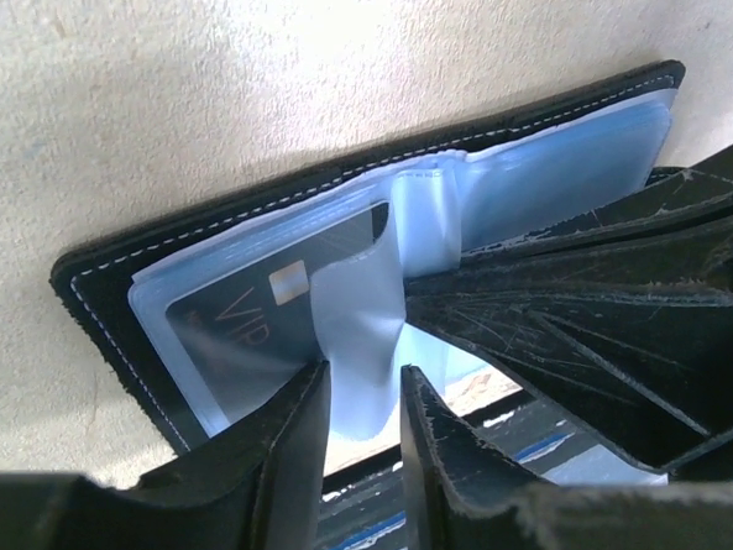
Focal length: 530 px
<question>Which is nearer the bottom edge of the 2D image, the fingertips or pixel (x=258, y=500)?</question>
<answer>Pixel (x=258, y=500) is nearer the bottom of the 2D image than the fingertips.</answer>
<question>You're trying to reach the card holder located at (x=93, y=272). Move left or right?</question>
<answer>Confirmed: left.</answer>
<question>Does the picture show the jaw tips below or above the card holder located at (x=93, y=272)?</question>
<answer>In the picture, the jaw tips are below the card holder located at (x=93, y=272).</answer>
